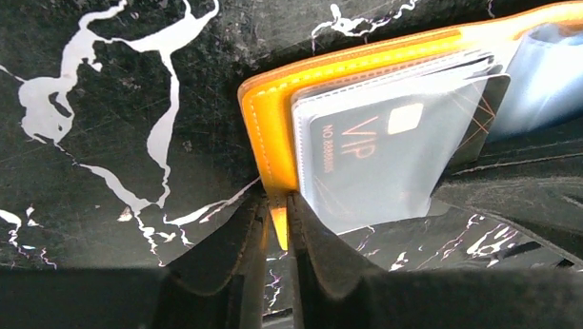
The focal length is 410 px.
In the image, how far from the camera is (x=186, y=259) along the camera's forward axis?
8.6 cm

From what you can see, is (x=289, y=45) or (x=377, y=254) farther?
(x=377, y=254)

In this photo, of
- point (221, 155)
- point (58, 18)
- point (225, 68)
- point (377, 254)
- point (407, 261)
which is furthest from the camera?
point (407, 261)

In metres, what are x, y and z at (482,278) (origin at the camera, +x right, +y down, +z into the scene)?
(0.016, 0.009, 0.034)

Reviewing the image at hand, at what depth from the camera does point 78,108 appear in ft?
0.311

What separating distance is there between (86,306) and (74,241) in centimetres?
11.8

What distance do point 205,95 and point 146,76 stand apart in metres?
0.016

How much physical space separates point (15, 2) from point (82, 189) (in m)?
0.059

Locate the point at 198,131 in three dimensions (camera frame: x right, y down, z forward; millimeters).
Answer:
(-26, -9, 114)

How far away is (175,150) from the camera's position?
0.382ft

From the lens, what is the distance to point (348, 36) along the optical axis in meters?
0.104

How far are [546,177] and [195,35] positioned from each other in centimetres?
10.6

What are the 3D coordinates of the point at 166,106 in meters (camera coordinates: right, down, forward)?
(-0.032, -0.015, 0.103)

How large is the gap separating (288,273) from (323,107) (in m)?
0.131

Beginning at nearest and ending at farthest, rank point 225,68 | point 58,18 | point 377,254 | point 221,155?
point 58,18 < point 225,68 < point 221,155 < point 377,254

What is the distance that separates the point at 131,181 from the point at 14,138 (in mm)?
33

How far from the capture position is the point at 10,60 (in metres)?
0.080

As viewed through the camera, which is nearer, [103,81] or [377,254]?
[103,81]

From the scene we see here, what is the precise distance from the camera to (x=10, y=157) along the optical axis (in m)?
0.099

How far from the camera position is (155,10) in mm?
82

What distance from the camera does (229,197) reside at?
0.472ft

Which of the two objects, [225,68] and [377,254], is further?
[377,254]

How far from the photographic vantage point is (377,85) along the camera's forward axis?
0.104 meters
